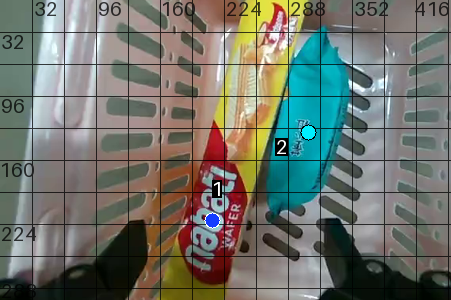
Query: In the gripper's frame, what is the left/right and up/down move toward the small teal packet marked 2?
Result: Right: 4.4 centimeters / up: 3.7 centimeters
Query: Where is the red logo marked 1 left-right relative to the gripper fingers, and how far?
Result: Left: 1.3 centimeters
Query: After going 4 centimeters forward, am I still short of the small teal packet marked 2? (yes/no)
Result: Yes
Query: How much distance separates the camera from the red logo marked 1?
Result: 15.8 centimeters
